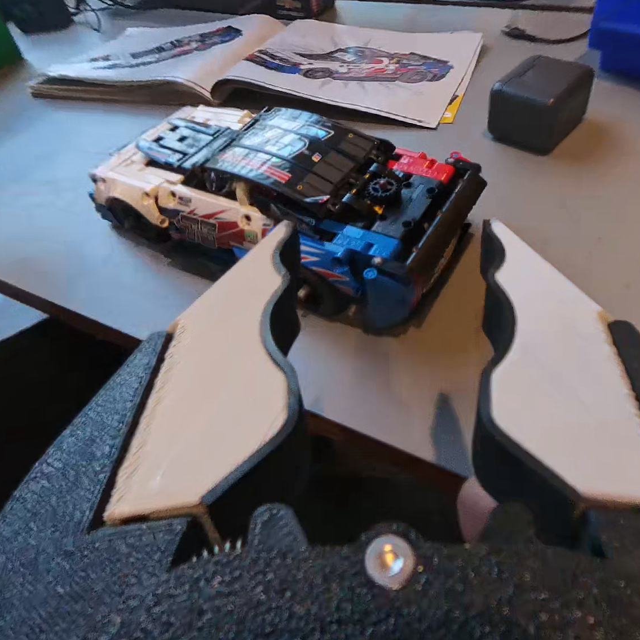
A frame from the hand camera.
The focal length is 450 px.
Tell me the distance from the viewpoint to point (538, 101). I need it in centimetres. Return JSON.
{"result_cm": 30.8}
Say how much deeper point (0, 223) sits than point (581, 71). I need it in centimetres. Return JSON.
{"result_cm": 11.4}
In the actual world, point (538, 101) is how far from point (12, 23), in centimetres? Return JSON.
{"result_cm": 90.1}
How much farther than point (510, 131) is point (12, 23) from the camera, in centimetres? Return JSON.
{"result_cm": 46.2}
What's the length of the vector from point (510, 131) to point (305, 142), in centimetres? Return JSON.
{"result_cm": 18.3}
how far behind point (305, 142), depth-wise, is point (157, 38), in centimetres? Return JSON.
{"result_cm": 34.7}
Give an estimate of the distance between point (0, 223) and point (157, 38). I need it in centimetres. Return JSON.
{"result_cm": 36.4}
